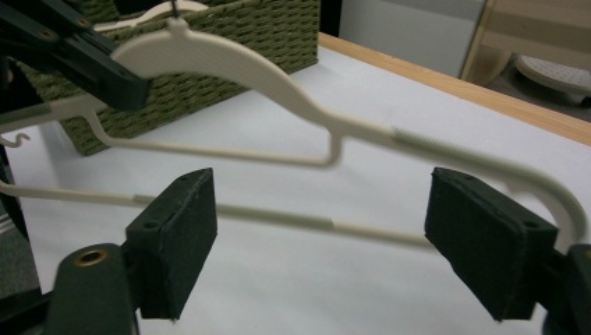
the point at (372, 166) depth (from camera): 0.32 meters
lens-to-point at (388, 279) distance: 0.23 meters
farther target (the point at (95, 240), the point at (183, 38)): the point at (95, 240)
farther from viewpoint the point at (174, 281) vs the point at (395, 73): the point at (395, 73)
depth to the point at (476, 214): 0.08 meters
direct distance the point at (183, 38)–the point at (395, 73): 0.45 meters
